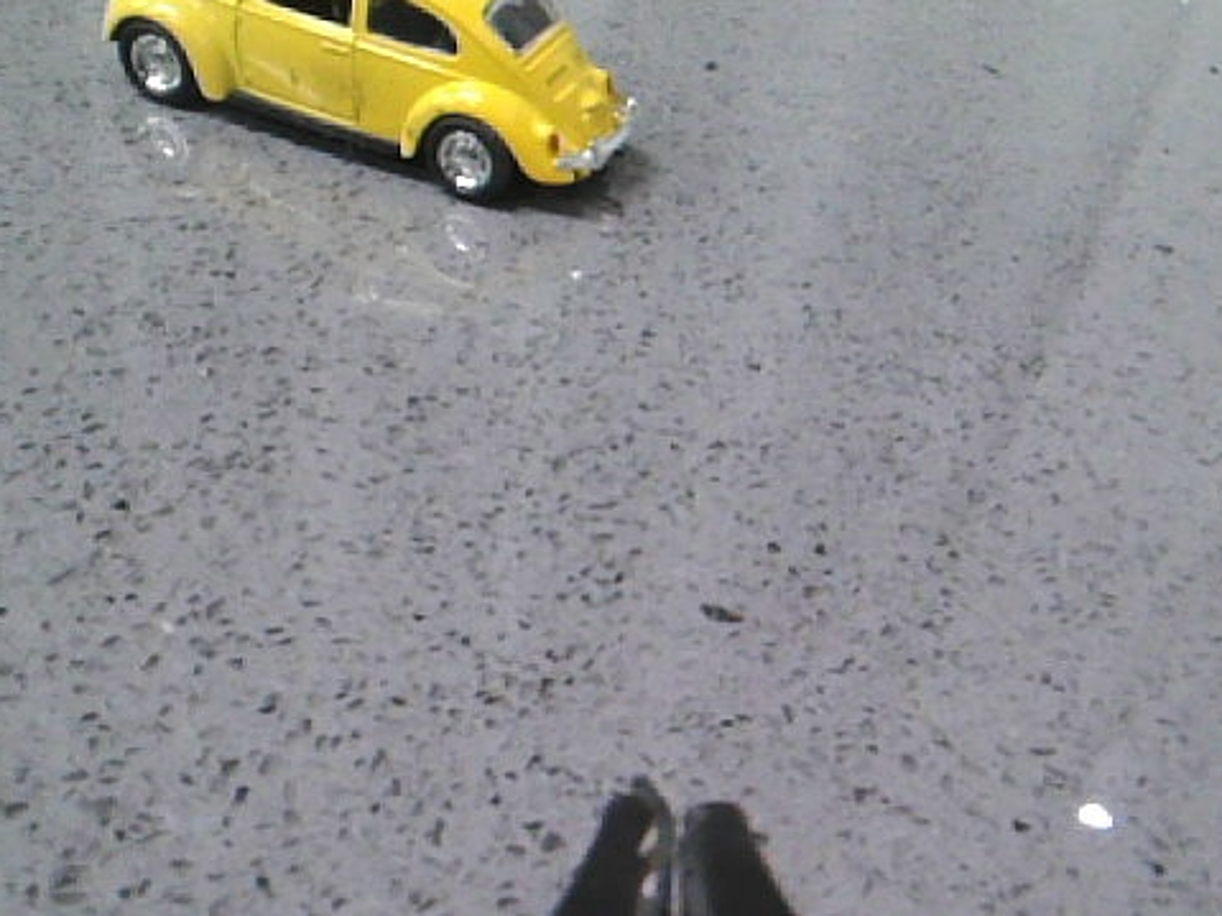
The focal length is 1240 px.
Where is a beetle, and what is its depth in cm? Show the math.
Location: (360, 59)
Endpoints: (128, 80), (616, 80)
Size in the image = 616 - 128 = 488 px
Physical size: about 10.3 cm
Depth = focal length * physical size / size in the image = 1240 * 10.3 / 488 = 26.2 cm
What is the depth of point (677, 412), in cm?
21.7
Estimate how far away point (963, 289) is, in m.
0.269
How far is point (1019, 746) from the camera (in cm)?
17.3
